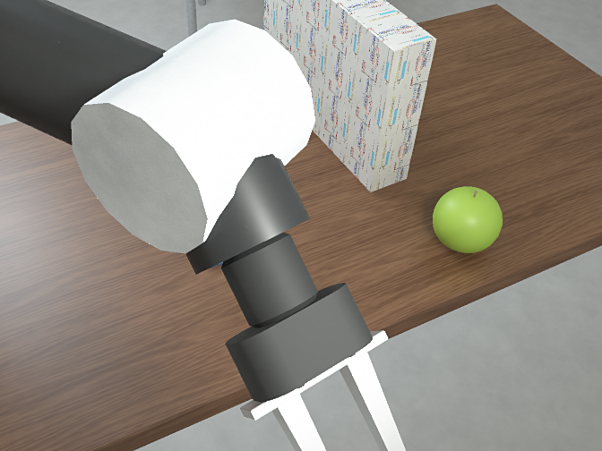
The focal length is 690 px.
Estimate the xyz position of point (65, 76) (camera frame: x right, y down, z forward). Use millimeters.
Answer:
(-123, -78, 361)

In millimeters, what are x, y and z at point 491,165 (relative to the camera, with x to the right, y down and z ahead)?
(250, -78, 912)

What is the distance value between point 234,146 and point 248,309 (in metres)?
0.089

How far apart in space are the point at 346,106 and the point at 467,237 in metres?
0.221

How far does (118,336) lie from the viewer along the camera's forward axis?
0.692 meters

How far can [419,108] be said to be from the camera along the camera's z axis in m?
0.805

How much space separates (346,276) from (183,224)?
1.403 feet

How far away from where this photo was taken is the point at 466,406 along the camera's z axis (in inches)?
54.51

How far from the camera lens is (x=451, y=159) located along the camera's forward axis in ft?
3.008

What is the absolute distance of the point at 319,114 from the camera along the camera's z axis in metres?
0.911

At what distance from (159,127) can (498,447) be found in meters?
1.194

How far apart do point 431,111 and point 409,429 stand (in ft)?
2.166

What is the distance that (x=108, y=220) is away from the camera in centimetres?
80.5

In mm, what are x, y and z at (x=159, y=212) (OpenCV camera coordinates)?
(-74, -7, 361)

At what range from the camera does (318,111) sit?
91.1 cm

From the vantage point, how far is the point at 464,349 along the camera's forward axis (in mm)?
1482

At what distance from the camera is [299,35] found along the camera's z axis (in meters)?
0.887
